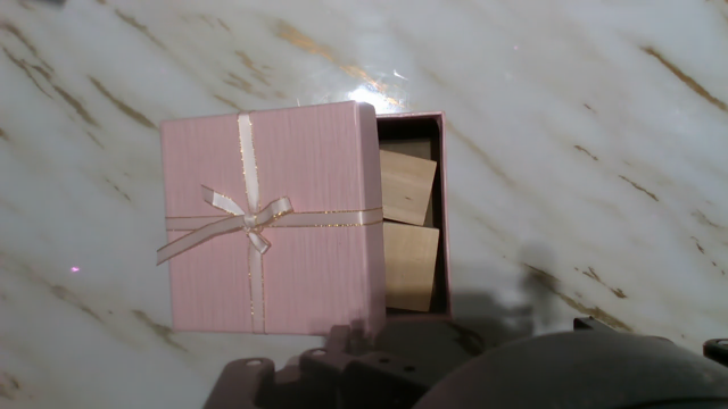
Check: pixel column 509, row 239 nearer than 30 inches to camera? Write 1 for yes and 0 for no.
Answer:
1
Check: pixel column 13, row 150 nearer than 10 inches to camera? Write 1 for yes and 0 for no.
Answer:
0
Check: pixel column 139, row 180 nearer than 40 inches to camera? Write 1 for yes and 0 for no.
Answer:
1
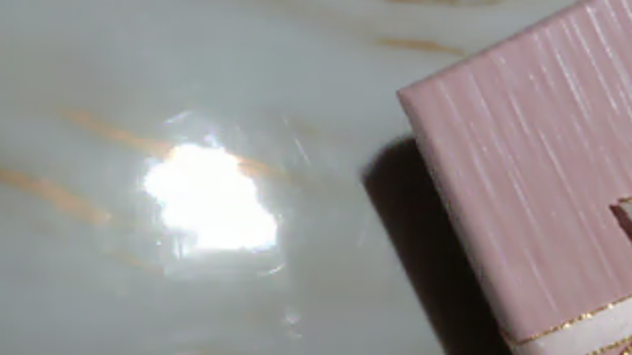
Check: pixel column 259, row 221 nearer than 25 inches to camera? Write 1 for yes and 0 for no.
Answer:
1
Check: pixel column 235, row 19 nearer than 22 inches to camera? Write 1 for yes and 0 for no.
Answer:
1
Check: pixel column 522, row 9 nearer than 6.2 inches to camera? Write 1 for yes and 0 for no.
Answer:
0
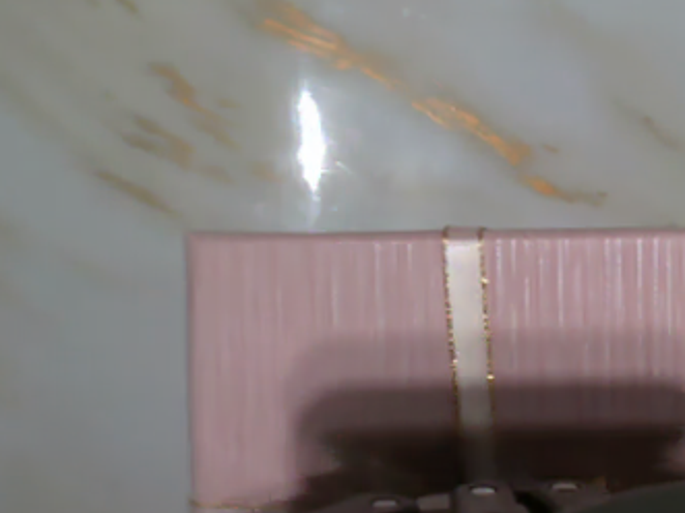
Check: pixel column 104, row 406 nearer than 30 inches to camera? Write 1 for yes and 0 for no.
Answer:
1
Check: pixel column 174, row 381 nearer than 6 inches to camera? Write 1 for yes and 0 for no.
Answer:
0
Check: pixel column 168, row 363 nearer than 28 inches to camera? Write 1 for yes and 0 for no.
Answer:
1
